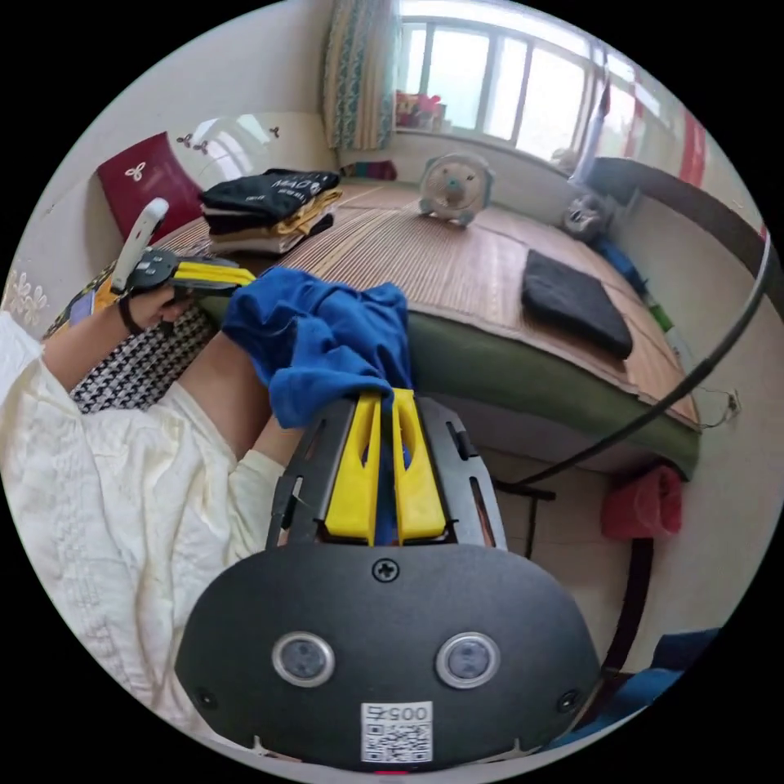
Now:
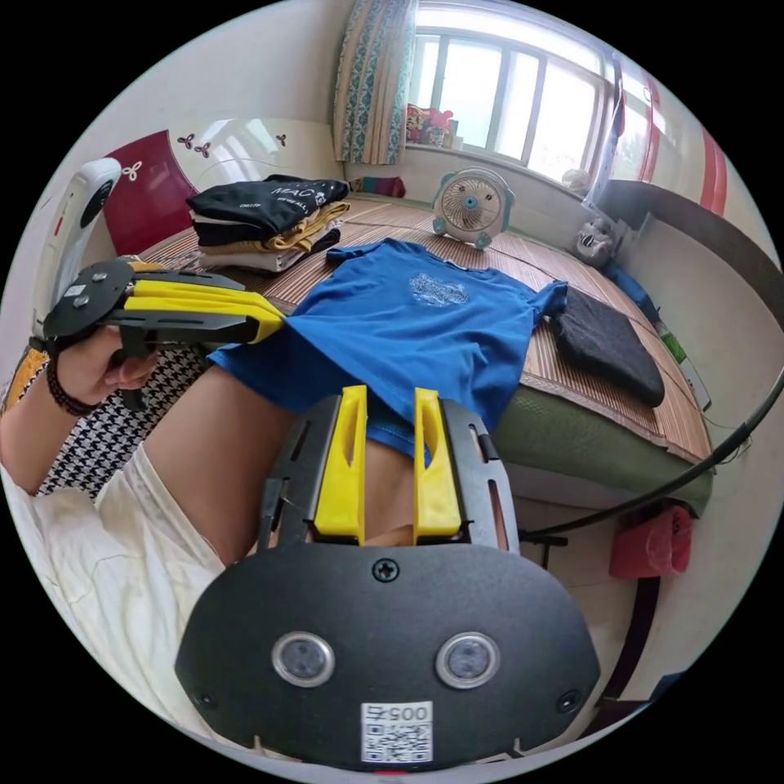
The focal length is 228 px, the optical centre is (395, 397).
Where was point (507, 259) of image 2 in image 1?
[489, 233]
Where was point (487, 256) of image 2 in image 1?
[470, 232]
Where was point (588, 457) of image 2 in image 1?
[556, 398]
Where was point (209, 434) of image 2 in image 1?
[237, 367]
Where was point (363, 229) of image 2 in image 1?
[355, 213]
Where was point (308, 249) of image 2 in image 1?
[306, 233]
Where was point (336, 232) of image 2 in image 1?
[330, 216]
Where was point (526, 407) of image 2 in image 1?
[495, 354]
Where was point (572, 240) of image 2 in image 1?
[560, 216]
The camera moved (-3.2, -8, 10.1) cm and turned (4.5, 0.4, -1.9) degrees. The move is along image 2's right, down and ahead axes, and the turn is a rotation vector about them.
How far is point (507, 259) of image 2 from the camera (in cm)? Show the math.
Match in image 1: (489, 233)
Lens distortion: too large to triangulate
Estimated depth ~ 83.7 cm
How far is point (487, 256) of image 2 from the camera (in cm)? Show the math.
Match in image 1: (470, 232)
Lens distortion: too large to triangulate
Estimated depth ~ 81.3 cm
